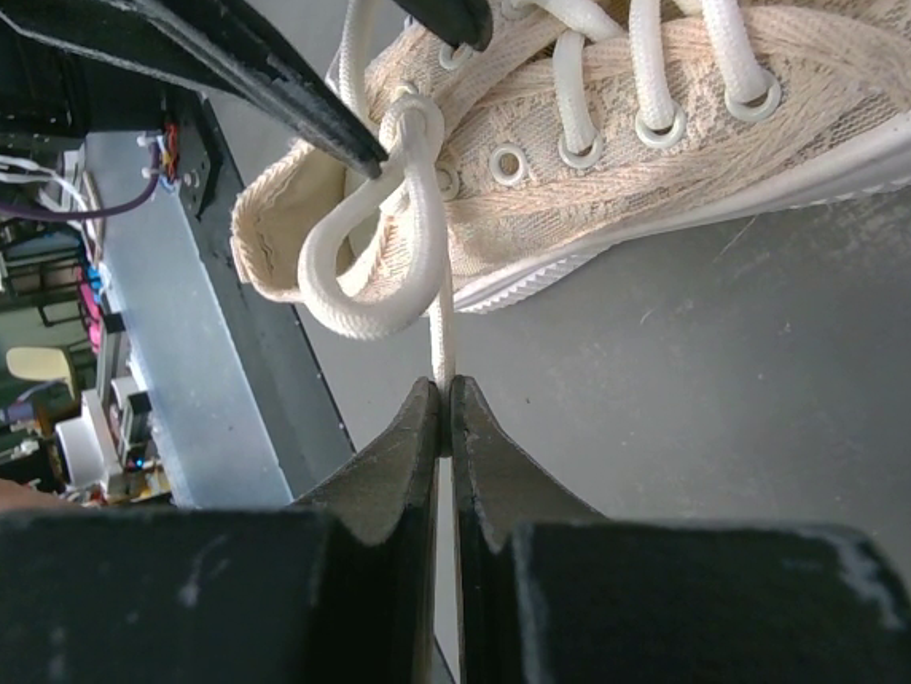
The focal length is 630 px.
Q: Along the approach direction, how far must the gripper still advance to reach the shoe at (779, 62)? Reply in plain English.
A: The forward offset of the shoe at (779, 62) from the gripper's fingertips along the gripper's axis is 0.5 inches.
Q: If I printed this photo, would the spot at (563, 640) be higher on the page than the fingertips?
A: No.
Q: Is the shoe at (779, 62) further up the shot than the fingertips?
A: Yes.
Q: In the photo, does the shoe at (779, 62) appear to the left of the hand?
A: no
